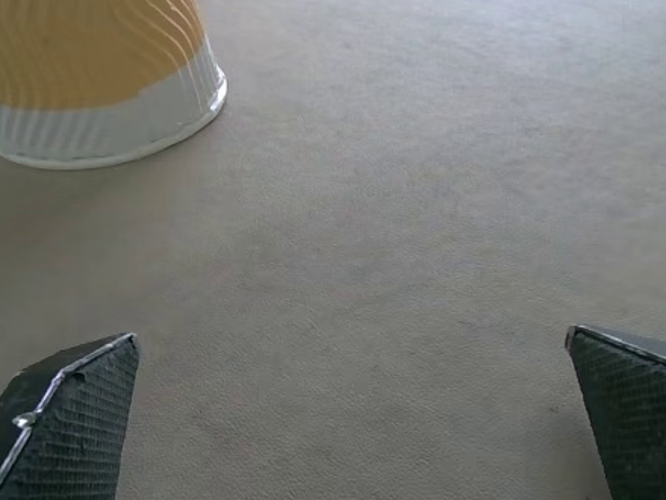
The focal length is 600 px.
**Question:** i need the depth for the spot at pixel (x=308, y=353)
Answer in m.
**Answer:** 0.117 m

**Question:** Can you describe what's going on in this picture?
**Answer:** Two dark gripper fingers are held open over a plain, grayish surface. In the upper left corner, part of an orange-yellow and whitish cup-like object with wavy lines is visible. The rest of the surface is empty, with brighter light toward the top right.

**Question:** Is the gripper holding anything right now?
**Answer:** No, its two fingers are spread apart with nothing between them.

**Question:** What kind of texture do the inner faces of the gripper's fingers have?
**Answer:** They are covered in fine, ridged rows that look like a grippy black pad.

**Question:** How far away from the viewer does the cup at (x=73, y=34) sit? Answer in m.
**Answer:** 0.147 m

